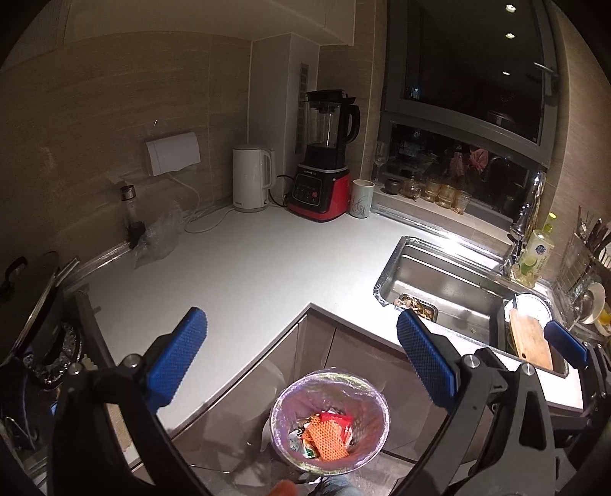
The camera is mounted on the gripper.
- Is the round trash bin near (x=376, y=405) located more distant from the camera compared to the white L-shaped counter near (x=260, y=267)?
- No.
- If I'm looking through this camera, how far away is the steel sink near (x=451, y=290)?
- Approximately 0.767 m.
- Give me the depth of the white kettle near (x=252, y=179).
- Approximately 0.836 m.
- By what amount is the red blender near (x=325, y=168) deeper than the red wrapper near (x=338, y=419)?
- Approximately 0.272 m.
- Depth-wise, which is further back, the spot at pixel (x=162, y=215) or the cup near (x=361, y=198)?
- The cup near (x=361, y=198).
